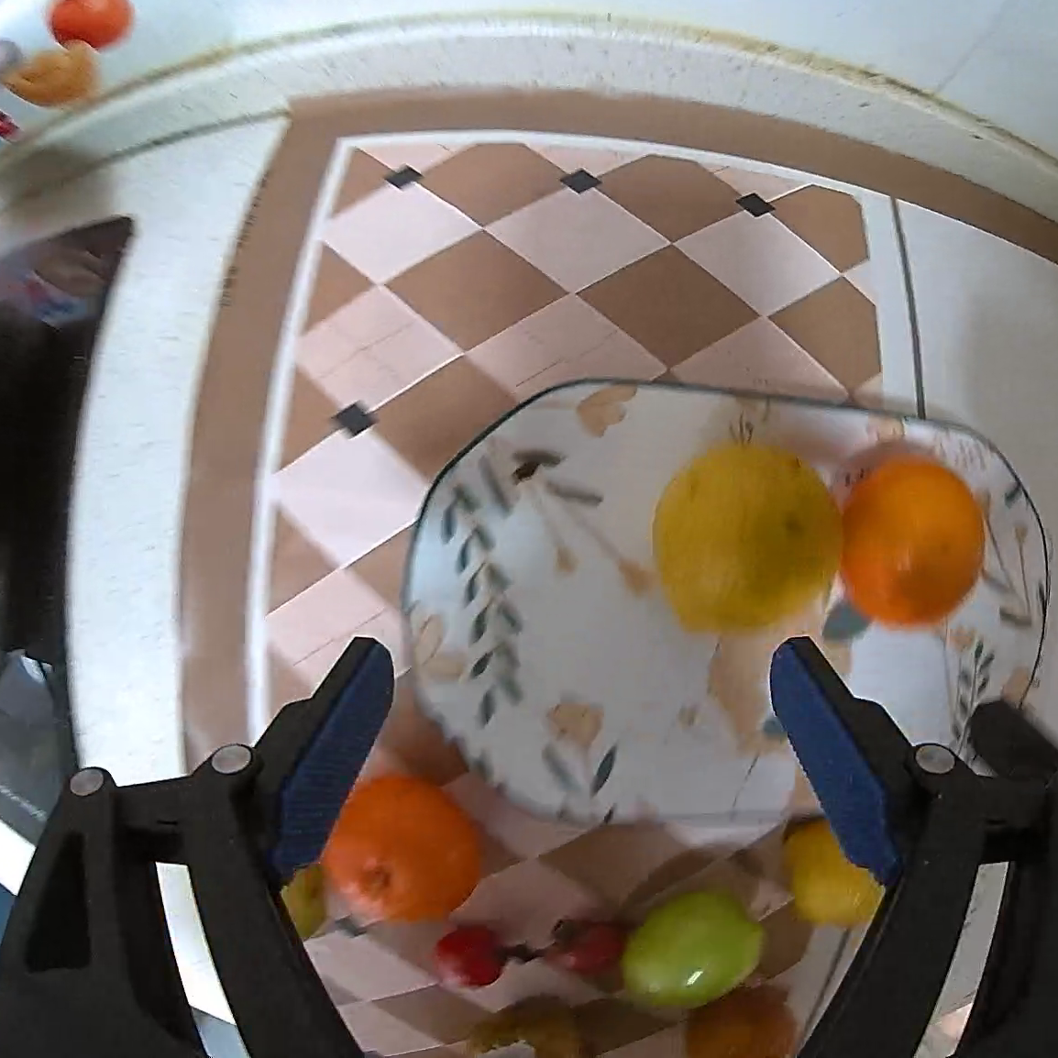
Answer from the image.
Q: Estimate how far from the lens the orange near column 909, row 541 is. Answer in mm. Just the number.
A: 166
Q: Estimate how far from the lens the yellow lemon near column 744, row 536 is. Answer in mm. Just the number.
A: 154
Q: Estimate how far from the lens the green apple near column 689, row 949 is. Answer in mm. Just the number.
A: 158
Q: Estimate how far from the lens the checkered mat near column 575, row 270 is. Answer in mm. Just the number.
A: 225
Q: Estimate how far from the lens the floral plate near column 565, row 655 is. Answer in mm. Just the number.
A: 202
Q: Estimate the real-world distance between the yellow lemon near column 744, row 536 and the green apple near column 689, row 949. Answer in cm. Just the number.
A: 16
